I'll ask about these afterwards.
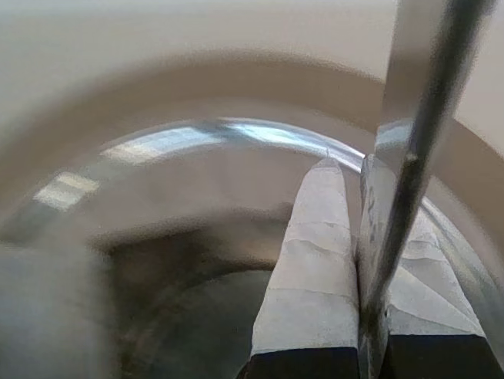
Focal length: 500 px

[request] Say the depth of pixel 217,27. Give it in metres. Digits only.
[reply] 0.288
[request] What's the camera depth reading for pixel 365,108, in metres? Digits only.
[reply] 0.259
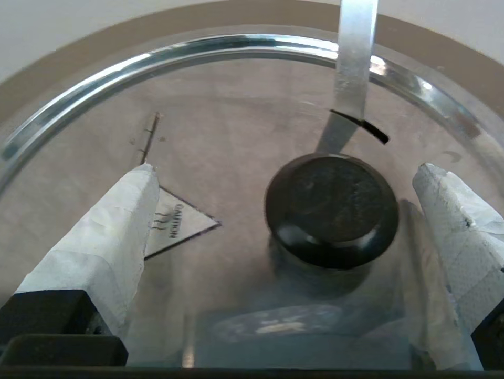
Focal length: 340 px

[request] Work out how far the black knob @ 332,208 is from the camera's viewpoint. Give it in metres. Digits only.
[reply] 0.109
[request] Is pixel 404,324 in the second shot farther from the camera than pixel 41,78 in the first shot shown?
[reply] no
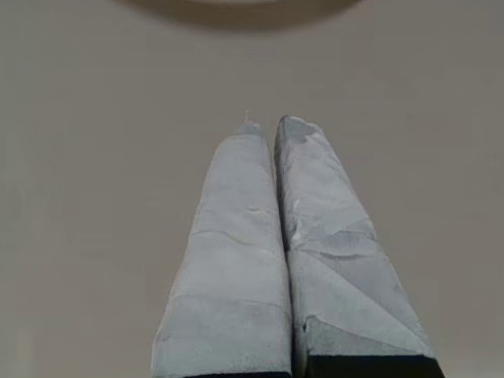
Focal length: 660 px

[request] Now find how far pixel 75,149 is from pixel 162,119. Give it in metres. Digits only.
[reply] 0.062
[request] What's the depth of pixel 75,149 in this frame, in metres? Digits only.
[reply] 0.428
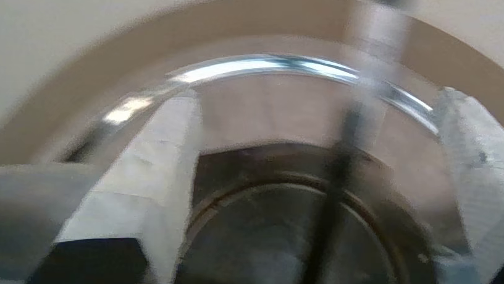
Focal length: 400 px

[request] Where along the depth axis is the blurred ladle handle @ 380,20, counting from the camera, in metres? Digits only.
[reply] 0.216
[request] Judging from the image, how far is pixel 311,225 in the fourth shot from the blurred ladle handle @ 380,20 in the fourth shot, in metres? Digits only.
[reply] 0.119
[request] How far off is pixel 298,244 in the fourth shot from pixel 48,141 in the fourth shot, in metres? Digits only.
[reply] 0.135
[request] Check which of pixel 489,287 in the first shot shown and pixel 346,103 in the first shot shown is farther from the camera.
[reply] pixel 346,103 in the first shot shown
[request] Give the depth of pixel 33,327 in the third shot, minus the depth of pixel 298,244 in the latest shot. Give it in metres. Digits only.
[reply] 0.194
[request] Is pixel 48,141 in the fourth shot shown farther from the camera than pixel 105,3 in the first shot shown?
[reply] no
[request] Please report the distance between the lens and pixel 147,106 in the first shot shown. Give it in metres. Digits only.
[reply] 0.267
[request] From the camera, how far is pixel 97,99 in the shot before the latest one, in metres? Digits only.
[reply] 0.447
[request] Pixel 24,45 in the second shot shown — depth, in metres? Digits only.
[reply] 0.208
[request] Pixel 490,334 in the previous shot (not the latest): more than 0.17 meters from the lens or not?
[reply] yes
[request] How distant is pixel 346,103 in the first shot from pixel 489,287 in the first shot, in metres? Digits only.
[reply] 0.116
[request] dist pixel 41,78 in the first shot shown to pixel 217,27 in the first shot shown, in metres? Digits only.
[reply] 0.099
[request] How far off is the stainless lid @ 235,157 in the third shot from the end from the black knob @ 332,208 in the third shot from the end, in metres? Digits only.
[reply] 0.058
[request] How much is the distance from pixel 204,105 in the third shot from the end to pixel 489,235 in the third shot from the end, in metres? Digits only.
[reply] 0.131
